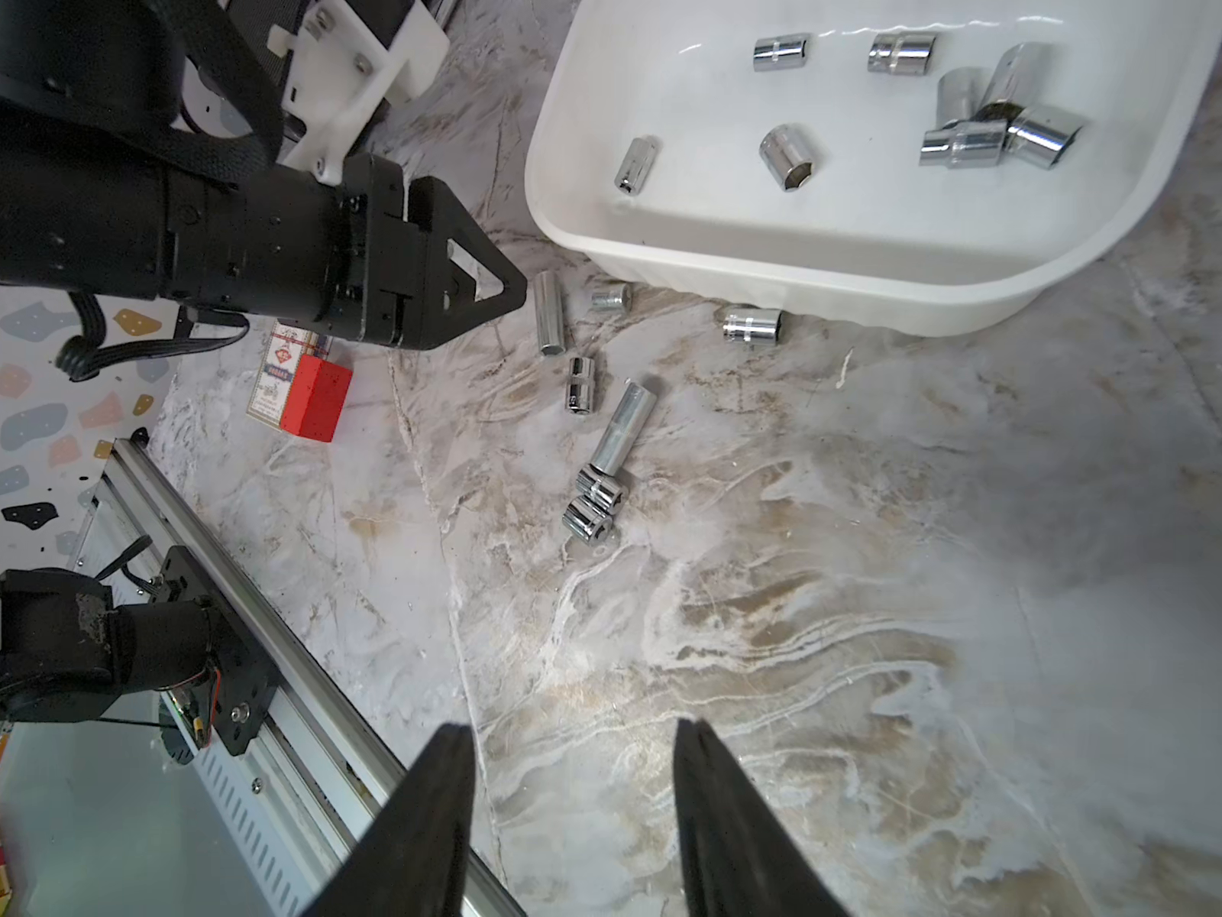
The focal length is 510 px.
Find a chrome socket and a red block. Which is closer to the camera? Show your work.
Chrome socket: pixel (900, 55), depth ~ 24.6 cm
Red block: pixel (319, 390), depth ~ 40.4 cm
Compare the depths: 24.6 < 40.4
Closer to the camera: chrome socket
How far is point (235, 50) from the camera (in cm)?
14.2
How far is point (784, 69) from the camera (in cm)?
28.0
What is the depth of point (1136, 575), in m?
0.19
